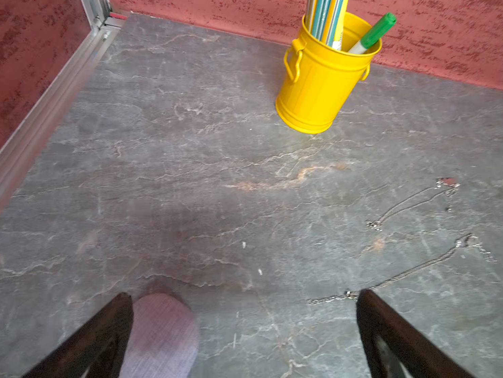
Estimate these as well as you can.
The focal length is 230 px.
How much approach distance remains between the fingertips and the lilac pouch @ (162, 334)?
=> Around 0.034m.
How far do I shift left or right to line up with the lilac pouch @ (162, 334)?
=> 0.058m to the left.
Up or down in the image to point at the lilac pouch @ (162, 334)?
=> Down.
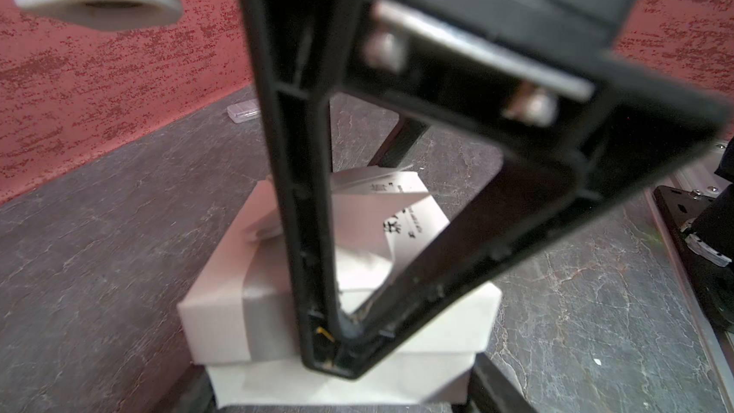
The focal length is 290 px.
How far do I shift left or right to line up with the lid @ (231, 304)?
=> 0.025m to the left.
Up or down in the image to point at the lid @ (231, 304)?
=> Up.
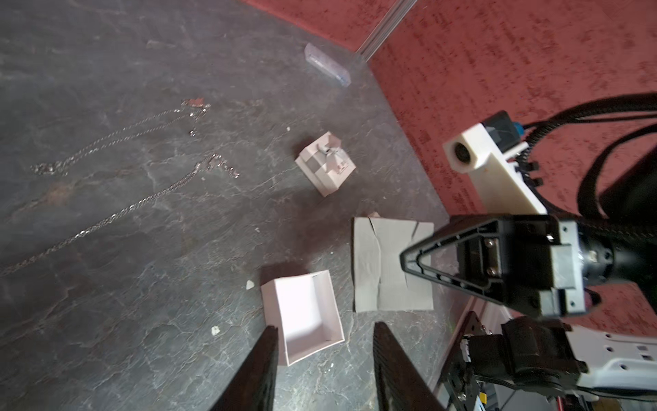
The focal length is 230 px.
How far do I shift left or right to line up with the lid @ (325, 167)?
=> 0.001m to the left.
